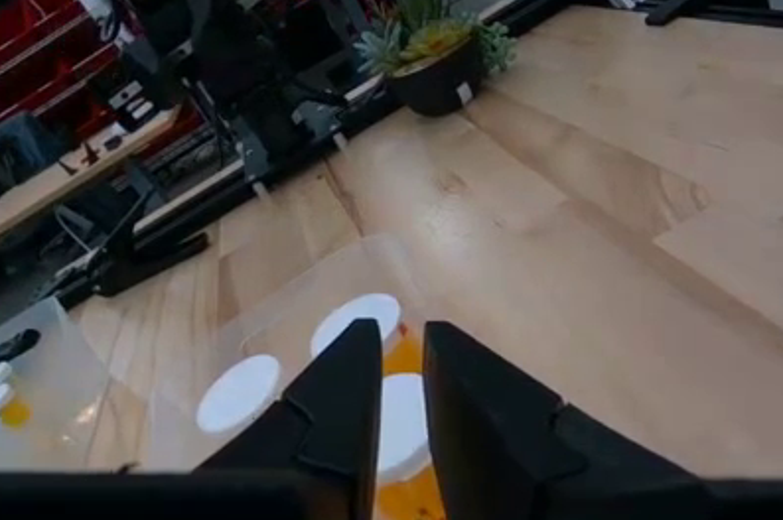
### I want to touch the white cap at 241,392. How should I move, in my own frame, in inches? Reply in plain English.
2.4 inches to the left, 4.2 inches down and 6.0 inches forward, relative to the hand.

